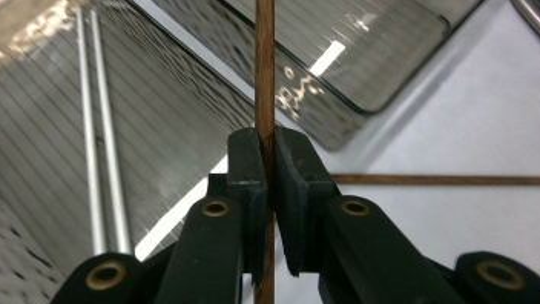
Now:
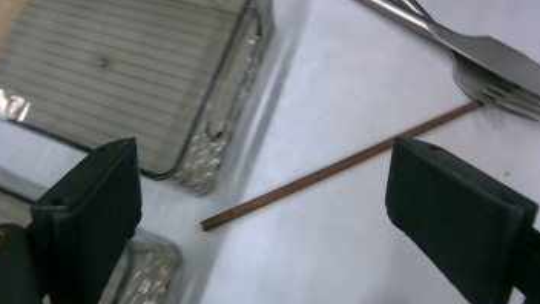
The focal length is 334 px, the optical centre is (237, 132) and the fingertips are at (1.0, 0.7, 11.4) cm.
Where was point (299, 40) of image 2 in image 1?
[469, 52]
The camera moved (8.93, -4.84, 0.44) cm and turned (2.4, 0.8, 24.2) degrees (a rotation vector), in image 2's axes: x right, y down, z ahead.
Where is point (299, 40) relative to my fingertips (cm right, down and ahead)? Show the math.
In image 1: (469, 52)
Lens distortion: small
With the camera's turn undone = (469, 52) rotated by (-2.4, -0.8, -24.2) degrees = (410, -18)
Parallax in x = 410 − 299 = 111 px
Pixels from centre = 410 − 237 = 173 px
Depth = (focal length × move right − pixels from centre × move ahead) / parallax = (334 × 8.93 − 173 × 0.44) / 111 = (2982.62 − 76.12) / 111 = 2906.5 / 111 = 26.2 cm
Right of the camera = (x − centre x) × depth / focal length = (299 − 237) × 26.2 / 334 = 4.9 cm
Down from the camera = (y − centre y) × depth / focal length = (40 − 132) × 26.2 / 334 = -7.2 cm
From the fingertips = (right, down, depth) − fingertips = (4.9, -7.2, 26.2) − (1.0, 0.7, 11.4) = (3.9, -7.9, 14.8) cm
Between the fingers? no
